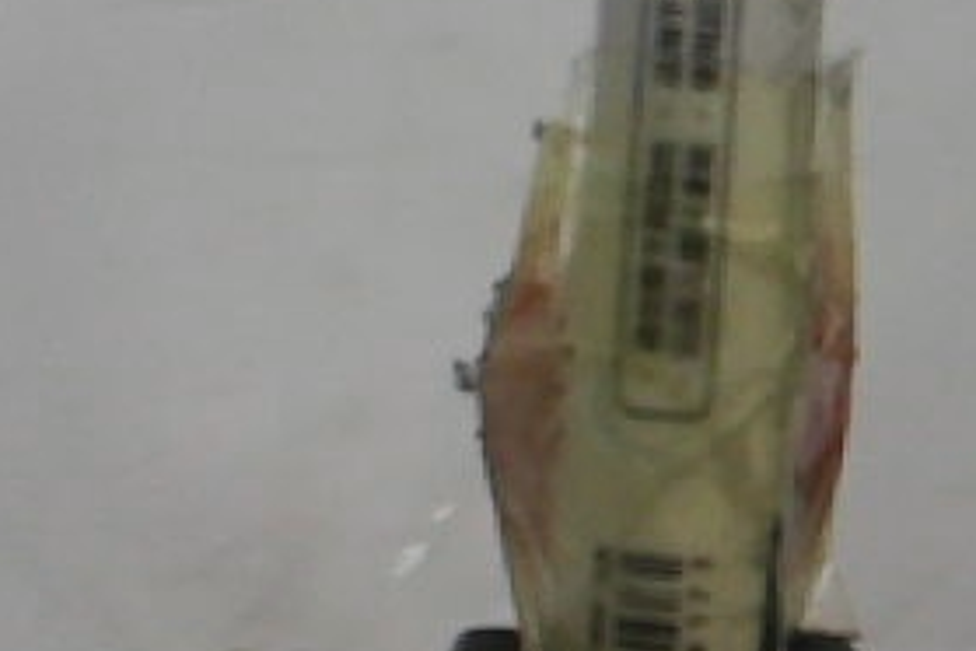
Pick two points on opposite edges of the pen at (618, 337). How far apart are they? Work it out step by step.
Physical span ≈ 2.2 cm
Opposite edges: (485, 333), (852, 344)
Span in the image = √((852 - 485)² + (344 - 333)²) = 367 px
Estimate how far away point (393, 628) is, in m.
0.180
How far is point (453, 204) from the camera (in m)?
0.198
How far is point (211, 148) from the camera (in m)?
0.190
